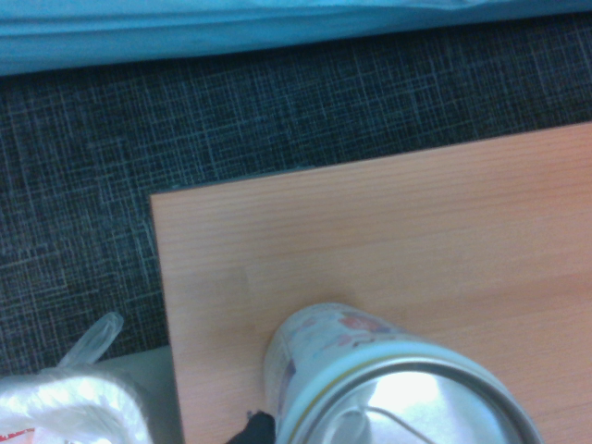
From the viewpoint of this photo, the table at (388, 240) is 10 in away.
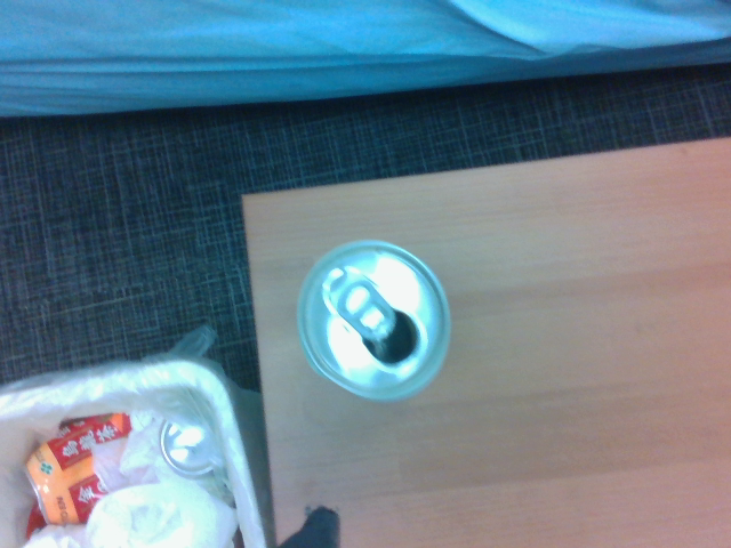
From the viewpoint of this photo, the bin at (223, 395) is 18 in away.
